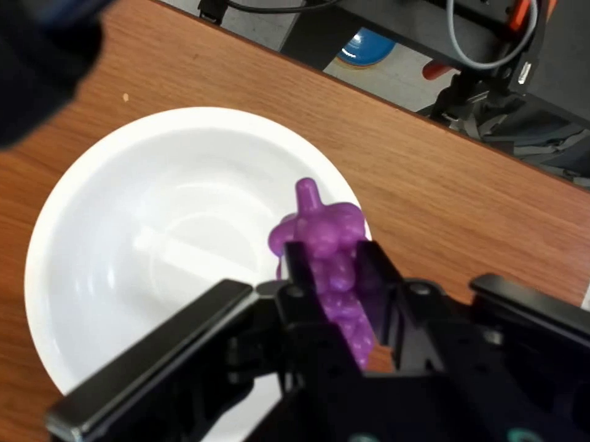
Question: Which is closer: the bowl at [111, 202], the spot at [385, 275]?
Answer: The spot at [385, 275] is closer to the camera.

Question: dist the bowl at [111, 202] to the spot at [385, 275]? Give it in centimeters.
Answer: Roughly 20.5 centimeters.

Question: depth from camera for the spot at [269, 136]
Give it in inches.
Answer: Roughly 10.6 inches from the viewpoint.

